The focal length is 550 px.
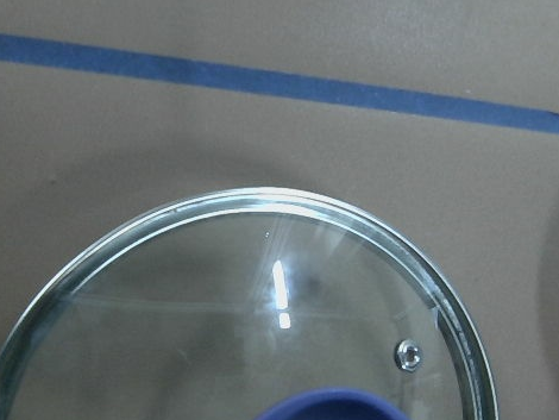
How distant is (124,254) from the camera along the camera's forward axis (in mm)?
202

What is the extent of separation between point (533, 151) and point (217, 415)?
0.581ft

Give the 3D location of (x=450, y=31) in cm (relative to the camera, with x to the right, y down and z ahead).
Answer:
(7.3, -7.7, 24.3)

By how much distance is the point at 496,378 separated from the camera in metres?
0.237

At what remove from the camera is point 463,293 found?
23.6 cm

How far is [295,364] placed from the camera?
217 millimetres

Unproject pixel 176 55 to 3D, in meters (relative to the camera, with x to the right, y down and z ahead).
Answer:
(-0.039, -0.059, 0.215)

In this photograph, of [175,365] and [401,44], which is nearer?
[175,365]

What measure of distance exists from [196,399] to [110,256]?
64 millimetres

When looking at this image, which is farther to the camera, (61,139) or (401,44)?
(401,44)

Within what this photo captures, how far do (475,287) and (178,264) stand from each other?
0.126 m

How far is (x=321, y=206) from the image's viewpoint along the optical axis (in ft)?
0.704

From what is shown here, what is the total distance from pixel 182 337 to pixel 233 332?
0.78 inches

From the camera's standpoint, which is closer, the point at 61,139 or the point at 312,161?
the point at 61,139

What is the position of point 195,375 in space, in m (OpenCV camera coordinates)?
(-0.032, 0.064, 0.209)

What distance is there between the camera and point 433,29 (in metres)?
0.241

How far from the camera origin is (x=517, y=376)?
9.41 inches

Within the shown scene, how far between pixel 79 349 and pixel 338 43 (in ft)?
0.514

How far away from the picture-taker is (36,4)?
20.4 centimetres

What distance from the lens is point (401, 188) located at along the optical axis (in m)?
0.232

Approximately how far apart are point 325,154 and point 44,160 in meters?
0.107
